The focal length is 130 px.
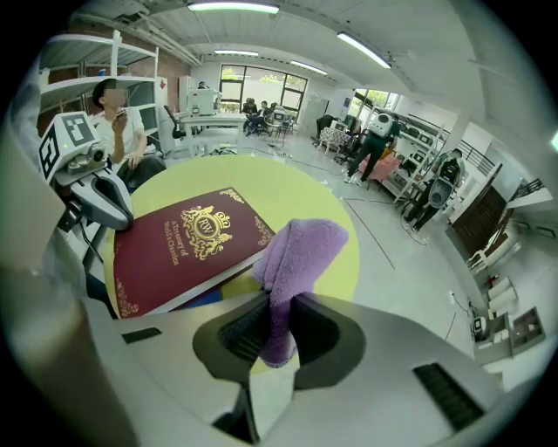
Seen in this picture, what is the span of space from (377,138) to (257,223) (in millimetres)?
3010

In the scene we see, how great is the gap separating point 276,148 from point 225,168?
10.882 ft

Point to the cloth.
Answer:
(296, 254)

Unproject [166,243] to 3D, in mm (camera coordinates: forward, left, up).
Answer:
(144, 160, -25)

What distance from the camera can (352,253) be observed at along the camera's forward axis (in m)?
0.269

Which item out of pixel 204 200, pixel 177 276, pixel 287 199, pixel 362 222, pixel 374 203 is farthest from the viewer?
pixel 374 203

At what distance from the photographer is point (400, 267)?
131.4 centimetres

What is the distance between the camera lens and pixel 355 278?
23.2cm

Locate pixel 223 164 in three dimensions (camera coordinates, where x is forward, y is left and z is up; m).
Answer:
(0.413, 0.206, 0.211)

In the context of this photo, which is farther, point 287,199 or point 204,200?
point 287,199

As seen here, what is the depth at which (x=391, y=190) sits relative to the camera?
105.18 inches

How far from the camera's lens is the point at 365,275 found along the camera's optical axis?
1174 mm

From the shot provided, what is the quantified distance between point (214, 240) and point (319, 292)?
183mm

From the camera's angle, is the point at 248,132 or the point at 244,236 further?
the point at 248,132

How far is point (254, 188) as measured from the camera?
35.0 centimetres

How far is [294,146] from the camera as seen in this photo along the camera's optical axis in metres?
3.661

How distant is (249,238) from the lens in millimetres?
180

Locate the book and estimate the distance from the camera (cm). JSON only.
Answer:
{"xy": [187, 245], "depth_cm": 15.2}

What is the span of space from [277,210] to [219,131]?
5.597 feet
